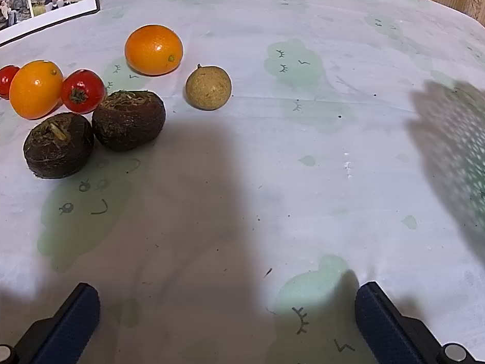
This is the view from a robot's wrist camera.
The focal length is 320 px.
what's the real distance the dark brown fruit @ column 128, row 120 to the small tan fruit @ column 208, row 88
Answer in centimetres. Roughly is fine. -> 5 cm
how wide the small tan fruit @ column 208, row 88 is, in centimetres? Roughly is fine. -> 3 cm
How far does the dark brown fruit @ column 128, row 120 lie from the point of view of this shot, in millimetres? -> 148 mm
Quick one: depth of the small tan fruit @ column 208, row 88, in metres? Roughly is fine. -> 0.17 m
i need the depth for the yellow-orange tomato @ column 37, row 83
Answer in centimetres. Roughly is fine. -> 17 cm
